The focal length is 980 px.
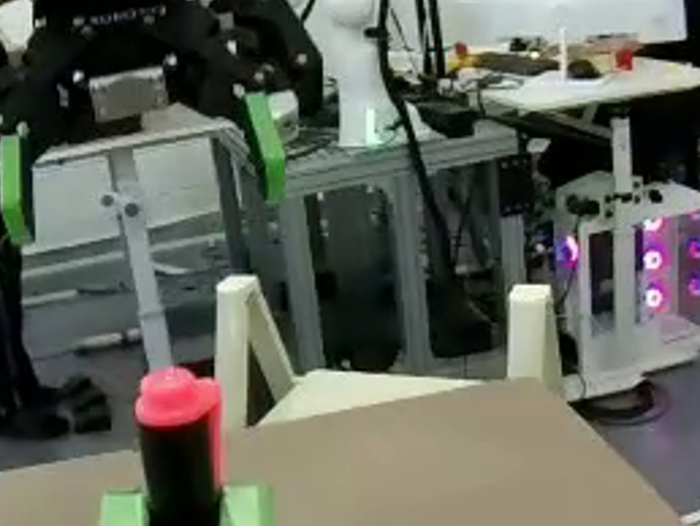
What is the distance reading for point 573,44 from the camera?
2533 millimetres

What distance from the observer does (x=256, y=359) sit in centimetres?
135.1

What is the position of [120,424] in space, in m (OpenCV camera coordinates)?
(-0.663, 0.473, 2.793)

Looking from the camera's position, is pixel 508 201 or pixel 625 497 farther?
pixel 508 201

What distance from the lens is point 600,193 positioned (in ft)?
8.660

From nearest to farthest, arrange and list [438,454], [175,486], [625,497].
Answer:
[175,486] → [625,497] → [438,454]

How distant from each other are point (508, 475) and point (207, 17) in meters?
0.400

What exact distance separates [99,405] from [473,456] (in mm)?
2344

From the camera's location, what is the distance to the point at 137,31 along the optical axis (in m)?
0.383

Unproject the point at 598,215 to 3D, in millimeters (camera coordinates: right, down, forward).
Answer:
(680, -129, 2633)

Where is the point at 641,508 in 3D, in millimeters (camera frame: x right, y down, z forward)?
(193, 156, 609)

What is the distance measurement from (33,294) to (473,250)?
1.861 m

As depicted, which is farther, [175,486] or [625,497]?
[625,497]

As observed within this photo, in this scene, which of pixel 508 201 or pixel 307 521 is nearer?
pixel 307 521

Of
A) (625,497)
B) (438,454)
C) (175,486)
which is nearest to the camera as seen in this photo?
(175,486)

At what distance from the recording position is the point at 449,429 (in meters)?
0.736

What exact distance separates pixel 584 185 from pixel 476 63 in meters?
0.454

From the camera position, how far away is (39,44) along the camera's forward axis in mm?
383

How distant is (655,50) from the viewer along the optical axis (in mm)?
2742

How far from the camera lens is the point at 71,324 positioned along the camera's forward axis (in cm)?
359.9

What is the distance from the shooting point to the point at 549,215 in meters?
2.732

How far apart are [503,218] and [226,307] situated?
1.441 metres

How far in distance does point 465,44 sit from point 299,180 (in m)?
0.805
